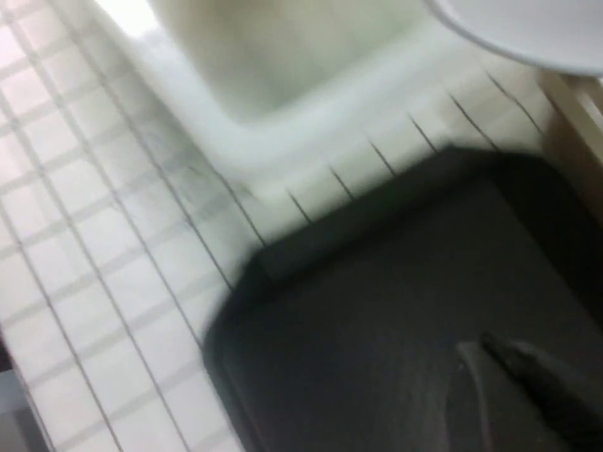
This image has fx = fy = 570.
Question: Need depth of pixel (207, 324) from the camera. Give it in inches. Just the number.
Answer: 16.2

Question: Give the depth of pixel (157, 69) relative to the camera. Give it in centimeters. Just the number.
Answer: 31.8

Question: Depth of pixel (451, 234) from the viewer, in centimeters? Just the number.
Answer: 44.2

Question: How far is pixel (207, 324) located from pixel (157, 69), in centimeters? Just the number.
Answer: 18.6

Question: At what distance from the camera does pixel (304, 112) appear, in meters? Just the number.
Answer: 0.311

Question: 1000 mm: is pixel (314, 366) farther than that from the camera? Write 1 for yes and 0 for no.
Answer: 0

